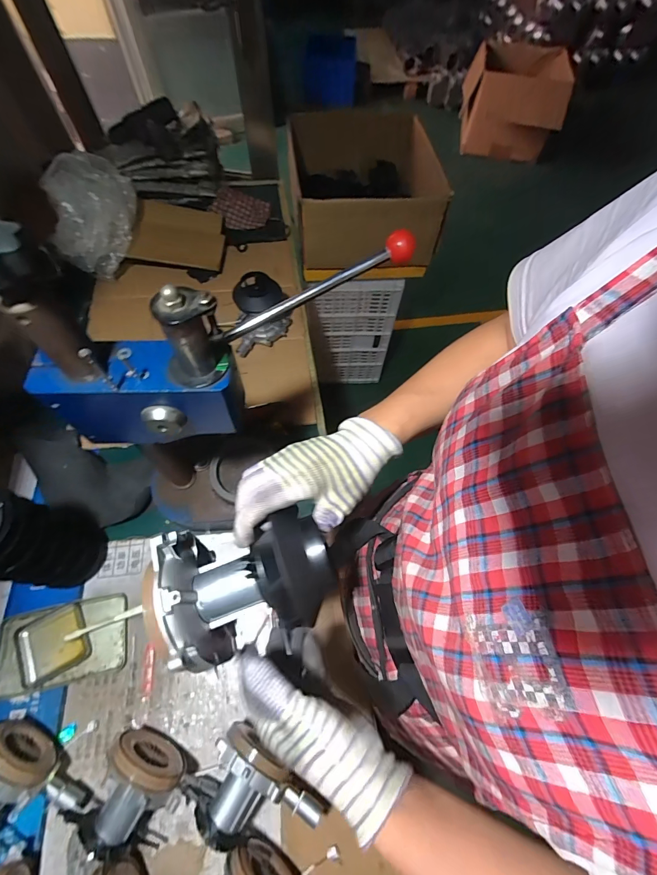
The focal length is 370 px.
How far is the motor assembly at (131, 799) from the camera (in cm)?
47.1
